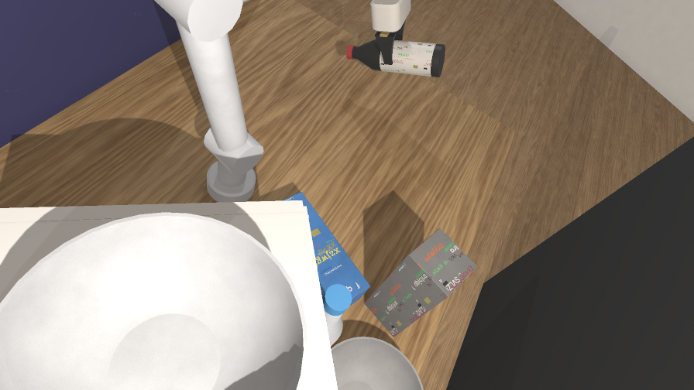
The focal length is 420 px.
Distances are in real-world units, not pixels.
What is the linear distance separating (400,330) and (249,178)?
1.186 feet

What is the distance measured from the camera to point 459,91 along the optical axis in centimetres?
218.8

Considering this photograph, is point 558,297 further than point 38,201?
Yes

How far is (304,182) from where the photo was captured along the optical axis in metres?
0.806

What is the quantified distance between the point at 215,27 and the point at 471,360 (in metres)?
1.202

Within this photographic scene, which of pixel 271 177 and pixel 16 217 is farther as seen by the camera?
pixel 271 177

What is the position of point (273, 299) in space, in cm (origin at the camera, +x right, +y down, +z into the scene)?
(-5.8, 8.2, 32.5)

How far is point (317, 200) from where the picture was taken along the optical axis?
0.790 m

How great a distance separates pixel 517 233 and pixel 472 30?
4.695 ft

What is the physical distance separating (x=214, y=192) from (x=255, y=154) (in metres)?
0.111

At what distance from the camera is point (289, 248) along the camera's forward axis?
399 mm

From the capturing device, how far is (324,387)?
0.340 metres

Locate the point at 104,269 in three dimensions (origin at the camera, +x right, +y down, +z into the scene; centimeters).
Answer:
(-18.1, 5.6, 31.1)

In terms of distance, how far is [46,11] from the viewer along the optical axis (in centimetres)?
62.0

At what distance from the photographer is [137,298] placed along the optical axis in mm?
329

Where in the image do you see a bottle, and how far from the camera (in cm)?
[402,57], 86.5 cm

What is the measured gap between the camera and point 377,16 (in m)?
0.790

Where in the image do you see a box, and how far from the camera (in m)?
[420,282], 0.557 m

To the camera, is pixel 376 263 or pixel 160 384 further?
pixel 376 263
